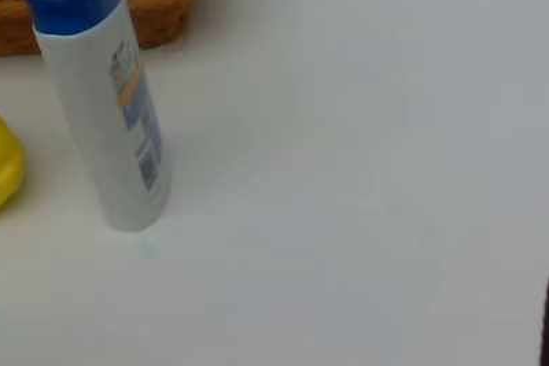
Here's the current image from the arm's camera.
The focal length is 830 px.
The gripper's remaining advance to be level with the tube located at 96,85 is 25.6 centimeters.
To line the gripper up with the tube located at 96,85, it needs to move 5.5 centimeters left.
